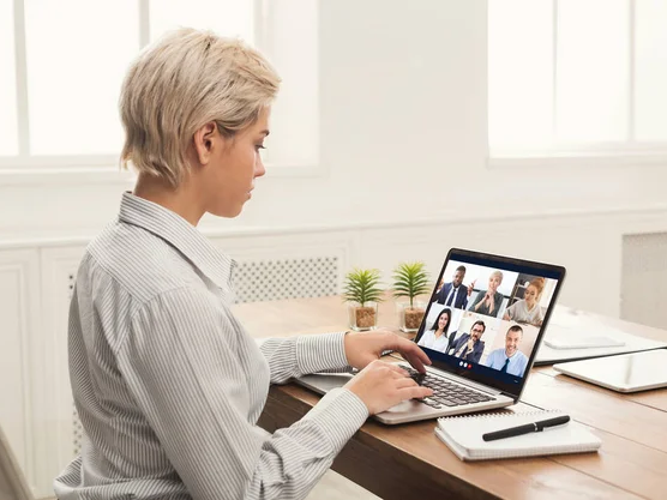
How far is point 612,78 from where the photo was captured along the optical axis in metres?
4.87

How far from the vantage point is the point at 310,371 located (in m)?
1.90

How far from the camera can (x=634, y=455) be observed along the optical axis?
146 cm

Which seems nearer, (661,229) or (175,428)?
(175,428)

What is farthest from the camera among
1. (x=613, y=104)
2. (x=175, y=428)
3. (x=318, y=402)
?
(x=613, y=104)

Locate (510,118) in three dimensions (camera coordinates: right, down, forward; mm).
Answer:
(811, -605, 4654)

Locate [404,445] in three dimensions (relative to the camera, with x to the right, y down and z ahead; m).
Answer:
(0.11, 0.29, 1.52)

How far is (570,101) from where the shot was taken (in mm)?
4817

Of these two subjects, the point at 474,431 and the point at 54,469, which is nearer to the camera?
the point at 474,431

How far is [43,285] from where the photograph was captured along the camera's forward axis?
334 centimetres

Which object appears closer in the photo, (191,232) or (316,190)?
(191,232)

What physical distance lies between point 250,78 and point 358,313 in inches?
33.8

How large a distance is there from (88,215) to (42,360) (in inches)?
20.1

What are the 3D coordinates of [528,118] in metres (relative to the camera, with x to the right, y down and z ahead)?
(0.90, -0.61, 4.70)

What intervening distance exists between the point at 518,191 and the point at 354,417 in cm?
300

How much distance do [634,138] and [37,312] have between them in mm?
3003

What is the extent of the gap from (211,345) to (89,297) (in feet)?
0.73

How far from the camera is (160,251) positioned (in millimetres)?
1457

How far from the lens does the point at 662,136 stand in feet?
16.5

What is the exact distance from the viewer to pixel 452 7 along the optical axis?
4.09 meters

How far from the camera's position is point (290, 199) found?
3831mm

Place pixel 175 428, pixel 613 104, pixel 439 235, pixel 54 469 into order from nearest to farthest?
1. pixel 175 428
2. pixel 54 469
3. pixel 439 235
4. pixel 613 104

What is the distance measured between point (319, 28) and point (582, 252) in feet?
5.30
